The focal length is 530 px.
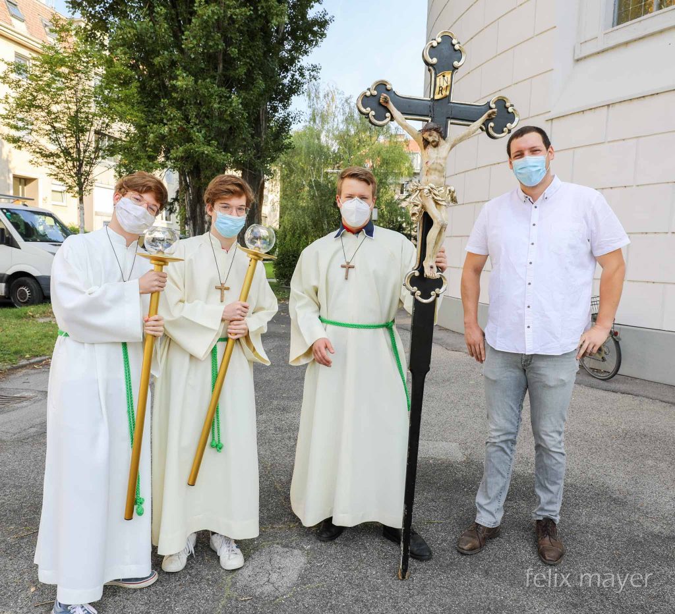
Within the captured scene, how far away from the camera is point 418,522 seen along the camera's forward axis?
3.29m

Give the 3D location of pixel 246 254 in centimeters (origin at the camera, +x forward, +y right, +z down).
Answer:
(302, -52, -30)

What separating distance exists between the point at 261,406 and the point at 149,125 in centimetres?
939

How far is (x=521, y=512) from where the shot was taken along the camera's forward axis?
3.40 m

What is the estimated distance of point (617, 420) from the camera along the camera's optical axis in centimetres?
518

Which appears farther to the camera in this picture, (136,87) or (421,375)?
(136,87)

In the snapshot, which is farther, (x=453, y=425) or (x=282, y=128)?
(x=282, y=128)

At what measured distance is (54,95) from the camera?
14.5m

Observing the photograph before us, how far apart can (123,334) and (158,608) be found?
1.26 m

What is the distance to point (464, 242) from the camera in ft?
32.7

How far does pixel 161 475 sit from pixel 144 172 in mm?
1559

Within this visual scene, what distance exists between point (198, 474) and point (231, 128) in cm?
1170

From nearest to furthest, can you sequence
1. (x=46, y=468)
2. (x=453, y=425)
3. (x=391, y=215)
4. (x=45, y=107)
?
(x=46, y=468) < (x=453, y=425) < (x=45, y=107) < (x=391, y=215)

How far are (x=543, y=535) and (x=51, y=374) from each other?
2.71 meters

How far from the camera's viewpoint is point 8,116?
14820mm

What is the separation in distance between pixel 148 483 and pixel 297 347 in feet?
3.45

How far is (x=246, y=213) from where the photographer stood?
297cm

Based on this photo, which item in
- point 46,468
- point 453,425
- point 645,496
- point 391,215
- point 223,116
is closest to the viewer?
point 46,468

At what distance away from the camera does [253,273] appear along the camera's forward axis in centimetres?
268

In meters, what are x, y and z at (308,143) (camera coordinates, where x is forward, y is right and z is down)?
(25.05, -1.38, -7.69)

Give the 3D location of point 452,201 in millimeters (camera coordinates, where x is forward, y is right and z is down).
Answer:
(2398, 519, -475)

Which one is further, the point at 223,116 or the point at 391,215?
the point at 391,215

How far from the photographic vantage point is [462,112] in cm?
266
